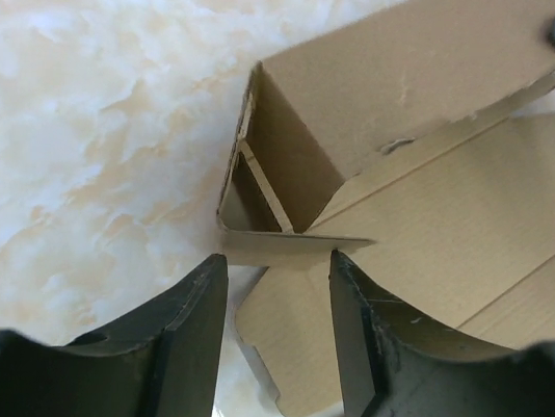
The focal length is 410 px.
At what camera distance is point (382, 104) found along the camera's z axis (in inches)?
5.02

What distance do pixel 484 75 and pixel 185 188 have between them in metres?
0.139

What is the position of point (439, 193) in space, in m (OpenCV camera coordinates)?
(0.098, -0.009, 0.247)

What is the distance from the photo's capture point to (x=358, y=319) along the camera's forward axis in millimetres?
95

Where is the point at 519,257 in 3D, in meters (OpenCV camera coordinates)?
(0.153, 0.031, 0.255)

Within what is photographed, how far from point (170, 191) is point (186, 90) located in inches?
2.17

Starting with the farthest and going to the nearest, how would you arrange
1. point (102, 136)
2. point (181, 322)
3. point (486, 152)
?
point (486, 152) > point (102, 136) > point (181, 322)

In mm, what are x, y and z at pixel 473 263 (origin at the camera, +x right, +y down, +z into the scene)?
(119, 33, 245)

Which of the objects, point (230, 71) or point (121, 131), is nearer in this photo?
point (121, 131)

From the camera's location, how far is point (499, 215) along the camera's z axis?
257mm

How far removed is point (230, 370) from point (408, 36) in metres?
0.163

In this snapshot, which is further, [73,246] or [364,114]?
[73,246]

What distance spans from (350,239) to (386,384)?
14.8 cm

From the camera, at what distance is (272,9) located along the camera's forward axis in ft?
0.778

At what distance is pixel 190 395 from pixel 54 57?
0.182 meters

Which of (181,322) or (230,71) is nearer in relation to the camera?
(181,322)

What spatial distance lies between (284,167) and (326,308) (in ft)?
0.314

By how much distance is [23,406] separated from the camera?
0.126 feet

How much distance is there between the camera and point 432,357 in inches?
1.97

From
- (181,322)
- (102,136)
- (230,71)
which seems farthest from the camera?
(230,71)

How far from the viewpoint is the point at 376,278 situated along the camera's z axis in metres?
0.225

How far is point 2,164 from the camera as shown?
0.183 meters

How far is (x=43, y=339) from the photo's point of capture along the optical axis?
0.574 ft
